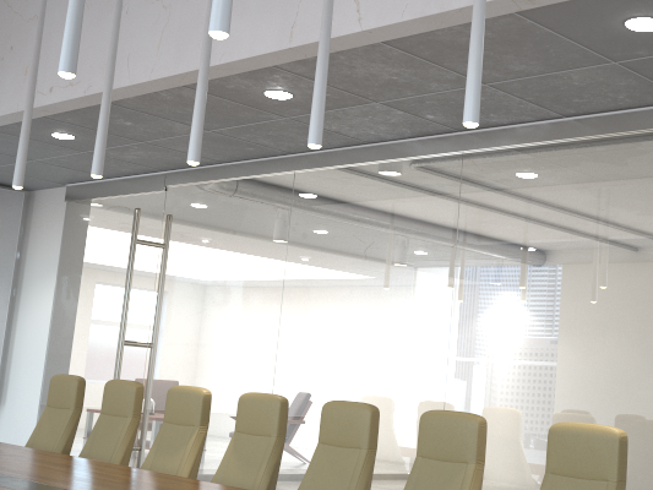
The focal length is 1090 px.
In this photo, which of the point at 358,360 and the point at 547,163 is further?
the point at 358,360

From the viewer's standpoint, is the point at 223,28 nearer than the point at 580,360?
Yes

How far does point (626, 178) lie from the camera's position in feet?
23.7

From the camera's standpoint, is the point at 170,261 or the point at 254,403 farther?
the point at 170,261

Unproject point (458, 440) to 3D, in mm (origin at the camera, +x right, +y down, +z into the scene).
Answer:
(695, 1024, 5695)

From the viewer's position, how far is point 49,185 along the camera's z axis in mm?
12998

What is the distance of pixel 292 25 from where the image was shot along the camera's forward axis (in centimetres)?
665

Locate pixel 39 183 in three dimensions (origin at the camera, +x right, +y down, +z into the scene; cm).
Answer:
(-329, -72, 1289)

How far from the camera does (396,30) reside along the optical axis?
6.09 m

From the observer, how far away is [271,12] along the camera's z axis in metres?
6.83

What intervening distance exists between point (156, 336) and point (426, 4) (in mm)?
6107

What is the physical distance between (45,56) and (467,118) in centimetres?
533

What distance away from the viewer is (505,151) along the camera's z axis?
8062mm

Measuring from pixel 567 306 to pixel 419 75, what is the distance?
6.31 ft

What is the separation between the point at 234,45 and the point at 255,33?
21cm

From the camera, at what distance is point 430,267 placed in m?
8.45

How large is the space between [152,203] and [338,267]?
301cm

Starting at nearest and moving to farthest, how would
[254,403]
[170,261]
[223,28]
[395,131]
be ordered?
1. [223,28]
2. [254,403]
3. [395,131]
4. [170,261]

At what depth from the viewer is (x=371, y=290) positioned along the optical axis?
8.90 m

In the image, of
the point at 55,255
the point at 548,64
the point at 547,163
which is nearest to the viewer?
the point at 548,64

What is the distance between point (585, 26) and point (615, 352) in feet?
7.87

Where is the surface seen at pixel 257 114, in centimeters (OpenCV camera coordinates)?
(-53, -101, 849)

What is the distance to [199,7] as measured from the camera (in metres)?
7.44
